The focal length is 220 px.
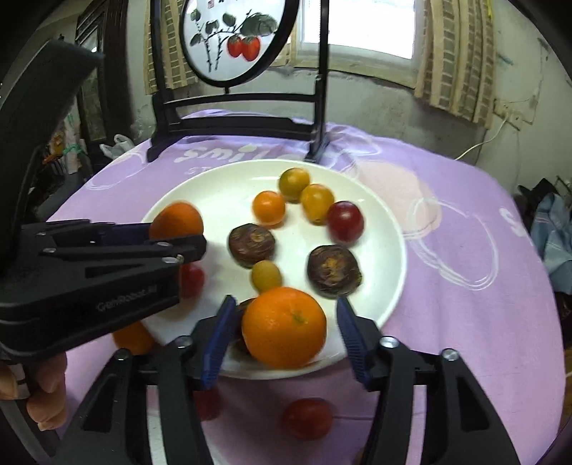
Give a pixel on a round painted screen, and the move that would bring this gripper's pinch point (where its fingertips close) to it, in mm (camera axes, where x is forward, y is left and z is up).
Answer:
(236, 122), offset (231, 96, 264)

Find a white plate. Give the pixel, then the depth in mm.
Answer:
(386, 229), 199 mm

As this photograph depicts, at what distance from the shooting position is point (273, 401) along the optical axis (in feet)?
0.403

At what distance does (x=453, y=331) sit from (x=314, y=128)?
319mm

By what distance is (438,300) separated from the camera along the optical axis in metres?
0.166

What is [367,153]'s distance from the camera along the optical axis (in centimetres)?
35.1

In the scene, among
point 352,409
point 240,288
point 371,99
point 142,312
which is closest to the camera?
point 142,312

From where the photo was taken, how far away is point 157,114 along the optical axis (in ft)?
1.173

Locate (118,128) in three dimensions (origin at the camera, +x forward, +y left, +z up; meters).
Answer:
(0.989, 1.119, 0.765)

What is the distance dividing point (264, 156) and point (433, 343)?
346mm

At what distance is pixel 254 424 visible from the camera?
0.361 ft

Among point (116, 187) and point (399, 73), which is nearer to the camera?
point (116, 187)

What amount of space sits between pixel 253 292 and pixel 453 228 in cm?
25.6

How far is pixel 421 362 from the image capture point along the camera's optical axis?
0.212ft

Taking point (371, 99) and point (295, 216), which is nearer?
point (295, 216)

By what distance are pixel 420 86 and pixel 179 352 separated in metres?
0.924

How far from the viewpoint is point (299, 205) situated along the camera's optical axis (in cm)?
25.3

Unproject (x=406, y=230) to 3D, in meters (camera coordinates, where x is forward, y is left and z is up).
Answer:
(0.227, -0.138, 0.016)

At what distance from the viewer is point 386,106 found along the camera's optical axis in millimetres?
729
